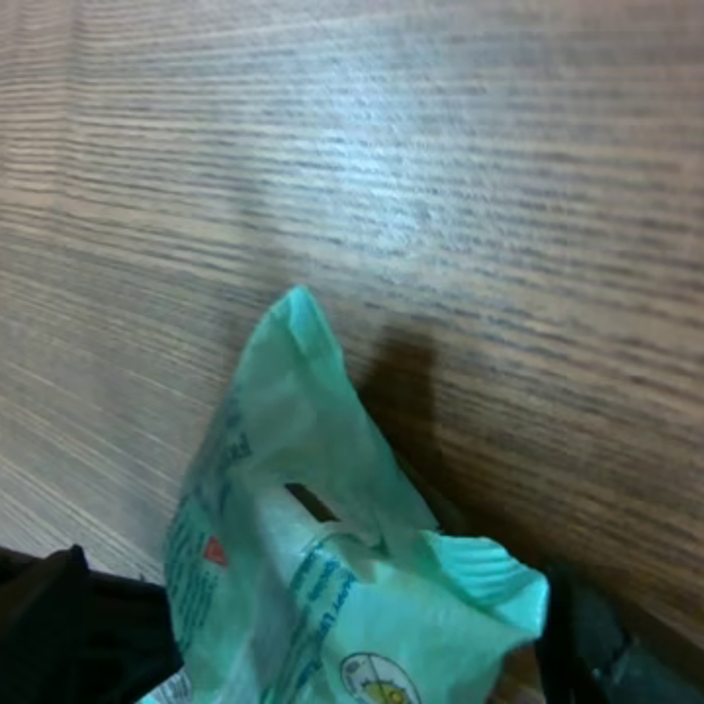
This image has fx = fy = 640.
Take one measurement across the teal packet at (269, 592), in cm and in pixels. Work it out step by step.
Actual size ≈ 5.5 cm
Endpoints: (185, 662), (406, 479)
Size in pixels = √((406 − 185)² + (662 − 479)²) = 287 px
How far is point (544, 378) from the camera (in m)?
0.112
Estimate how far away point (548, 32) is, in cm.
11.1
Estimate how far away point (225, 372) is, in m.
0.160
